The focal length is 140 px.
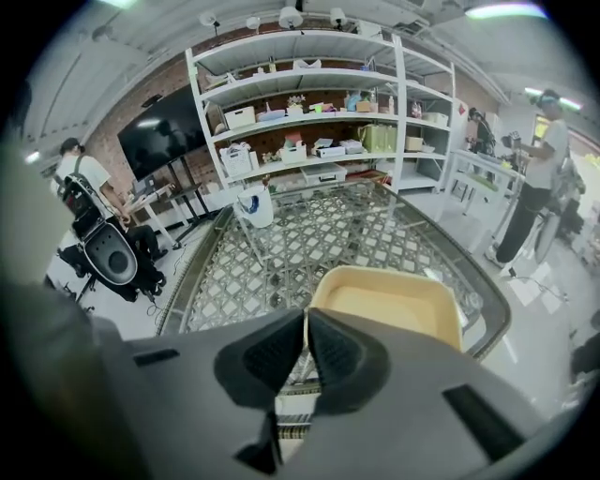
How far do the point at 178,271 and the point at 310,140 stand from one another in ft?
7.30

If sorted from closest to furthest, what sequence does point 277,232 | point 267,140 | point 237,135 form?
point 277,232, point 237,135, point 267,140

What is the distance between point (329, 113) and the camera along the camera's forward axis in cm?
103.8

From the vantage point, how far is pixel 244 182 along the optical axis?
186.8cm

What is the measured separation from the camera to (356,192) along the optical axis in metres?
0.47

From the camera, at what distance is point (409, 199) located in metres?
1.67

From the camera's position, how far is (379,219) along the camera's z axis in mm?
340

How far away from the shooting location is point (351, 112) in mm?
1030

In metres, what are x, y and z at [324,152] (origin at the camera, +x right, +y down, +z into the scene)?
(0.202, -0.823, 1.226)

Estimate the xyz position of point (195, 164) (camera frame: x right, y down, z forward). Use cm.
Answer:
(-154.6, -105.2, 159.3)

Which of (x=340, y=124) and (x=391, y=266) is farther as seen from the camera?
(x=340, y=124)

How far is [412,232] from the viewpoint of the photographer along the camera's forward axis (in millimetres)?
284

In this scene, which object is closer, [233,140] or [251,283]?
[251,283]

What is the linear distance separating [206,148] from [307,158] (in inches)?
56.79

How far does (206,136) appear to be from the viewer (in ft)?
3.22

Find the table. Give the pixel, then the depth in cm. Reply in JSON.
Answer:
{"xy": [319, 235], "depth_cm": 32.9}

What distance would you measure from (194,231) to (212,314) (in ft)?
7.02

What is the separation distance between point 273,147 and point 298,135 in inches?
18.96

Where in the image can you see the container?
[389, 305]
